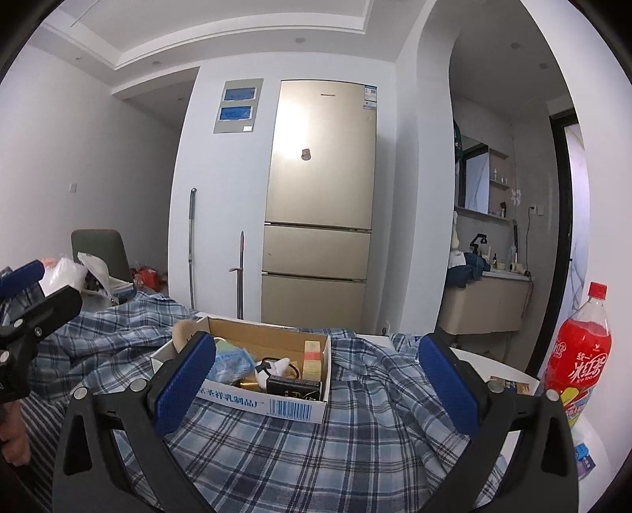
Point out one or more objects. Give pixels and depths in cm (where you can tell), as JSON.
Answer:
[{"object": "plaid shirt", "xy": [316, 446], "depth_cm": 20.9}, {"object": "red soda bottle", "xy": [581, 355]}]

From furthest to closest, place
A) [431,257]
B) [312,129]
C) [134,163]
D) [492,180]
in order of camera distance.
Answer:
[134,163]
[492,180]
[431,257]
[312,129]

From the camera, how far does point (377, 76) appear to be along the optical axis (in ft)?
4.874

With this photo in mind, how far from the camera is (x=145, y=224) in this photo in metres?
2.769

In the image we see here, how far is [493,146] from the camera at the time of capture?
1514 mm

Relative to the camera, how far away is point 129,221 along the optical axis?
8.083 feet

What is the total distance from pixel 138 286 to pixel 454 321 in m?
2.974

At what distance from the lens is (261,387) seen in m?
0.278

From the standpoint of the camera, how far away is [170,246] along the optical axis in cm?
170.1

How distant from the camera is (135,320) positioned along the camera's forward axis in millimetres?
387

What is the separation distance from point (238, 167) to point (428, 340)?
1785 mm

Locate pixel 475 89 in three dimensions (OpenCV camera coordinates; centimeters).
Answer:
(134.7, -146.5, 129.9)

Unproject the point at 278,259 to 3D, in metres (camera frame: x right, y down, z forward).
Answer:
(-0.181, -0.022, 1.185)

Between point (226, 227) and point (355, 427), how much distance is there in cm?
165.3

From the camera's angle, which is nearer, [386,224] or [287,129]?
[287,129]

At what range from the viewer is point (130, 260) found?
257.7cm

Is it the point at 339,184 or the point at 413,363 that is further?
the point at 339,184

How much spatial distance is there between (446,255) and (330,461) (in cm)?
130.1
